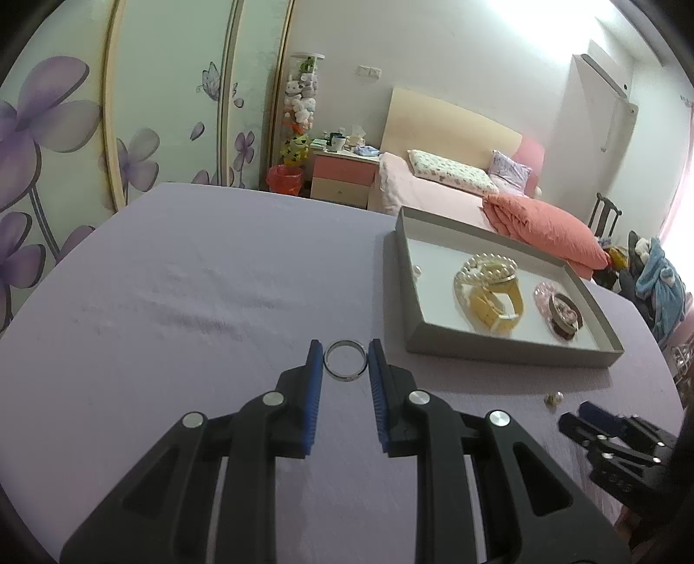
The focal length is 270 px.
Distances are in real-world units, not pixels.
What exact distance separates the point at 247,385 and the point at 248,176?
1.796 meters

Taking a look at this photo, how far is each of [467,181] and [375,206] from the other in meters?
0.685

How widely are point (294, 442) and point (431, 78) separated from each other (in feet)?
7.397

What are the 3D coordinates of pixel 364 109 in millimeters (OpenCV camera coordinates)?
(142, -1331, 1724)

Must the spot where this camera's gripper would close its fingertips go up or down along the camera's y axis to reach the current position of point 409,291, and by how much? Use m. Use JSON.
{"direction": "up", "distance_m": 0.028}

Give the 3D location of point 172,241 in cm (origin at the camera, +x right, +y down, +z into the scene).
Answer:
(-19.7, -4.8, 25.5)

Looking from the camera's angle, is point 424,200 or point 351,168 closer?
point 424,200

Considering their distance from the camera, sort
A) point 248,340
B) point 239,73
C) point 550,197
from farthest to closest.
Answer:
point 550,197, point 239,73, point 248,340

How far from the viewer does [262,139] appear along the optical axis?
1697 mm

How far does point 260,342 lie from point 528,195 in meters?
2.560

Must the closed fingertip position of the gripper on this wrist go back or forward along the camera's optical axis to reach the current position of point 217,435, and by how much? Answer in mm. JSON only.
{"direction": "back", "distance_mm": 65}

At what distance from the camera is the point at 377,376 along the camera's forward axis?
0.095 meters

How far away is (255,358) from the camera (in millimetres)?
176

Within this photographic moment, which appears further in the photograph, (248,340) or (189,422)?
(248,340)

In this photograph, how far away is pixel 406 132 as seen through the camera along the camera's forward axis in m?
1.764

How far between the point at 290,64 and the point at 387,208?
1371 mm

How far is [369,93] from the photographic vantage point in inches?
64.69

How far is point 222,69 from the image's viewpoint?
2.834ft

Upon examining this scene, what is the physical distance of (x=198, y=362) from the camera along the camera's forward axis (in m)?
0.161

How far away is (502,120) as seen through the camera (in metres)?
1.622

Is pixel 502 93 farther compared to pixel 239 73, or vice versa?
pixel 502 93

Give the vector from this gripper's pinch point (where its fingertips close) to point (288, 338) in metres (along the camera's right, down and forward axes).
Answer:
(-0.043, 0.006, 0.064)

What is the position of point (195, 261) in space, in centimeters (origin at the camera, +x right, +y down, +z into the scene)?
(-15.2, -2.2, 23.8)

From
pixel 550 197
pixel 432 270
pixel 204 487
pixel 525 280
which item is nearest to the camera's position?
pixel 204 487

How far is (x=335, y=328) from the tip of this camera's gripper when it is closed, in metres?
0.080

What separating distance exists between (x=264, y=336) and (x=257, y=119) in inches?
71.72

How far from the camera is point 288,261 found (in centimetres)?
26.3
